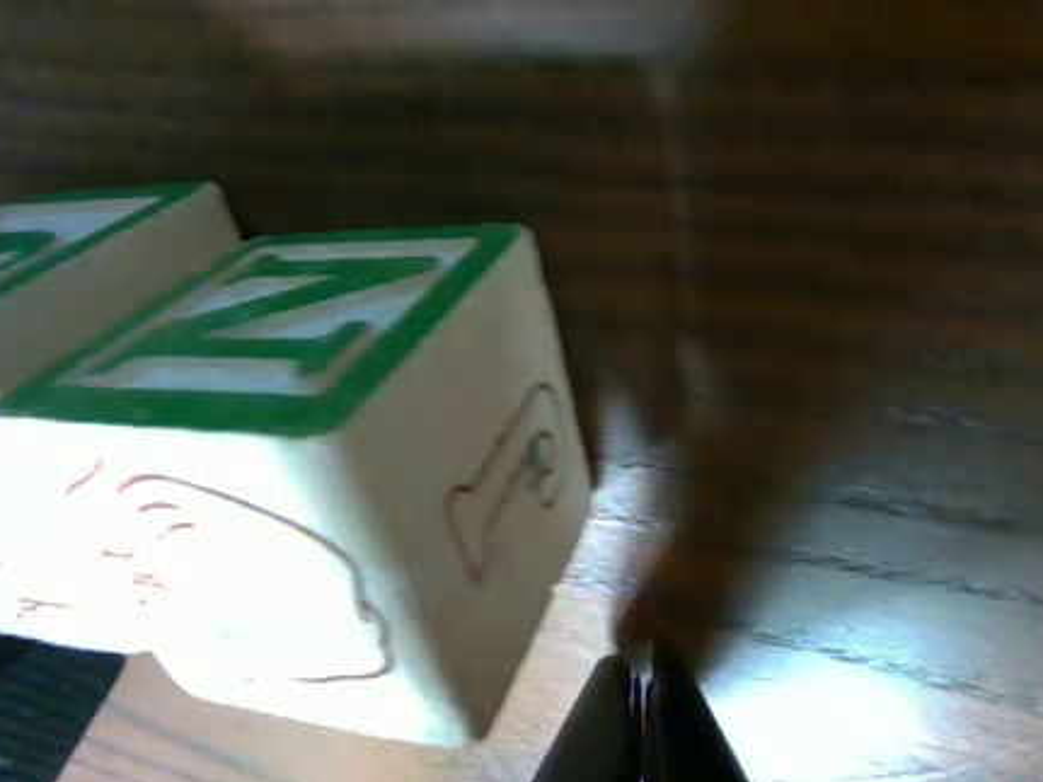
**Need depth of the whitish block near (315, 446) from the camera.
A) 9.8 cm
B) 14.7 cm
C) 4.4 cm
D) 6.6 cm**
C)

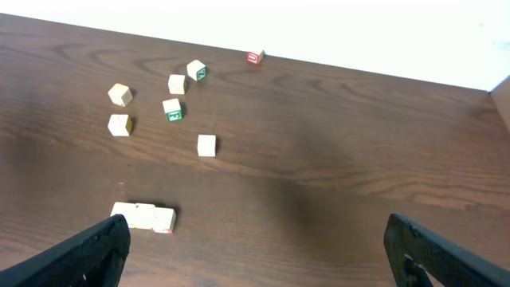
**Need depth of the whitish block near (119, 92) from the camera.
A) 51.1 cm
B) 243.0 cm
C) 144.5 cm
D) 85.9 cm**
A)

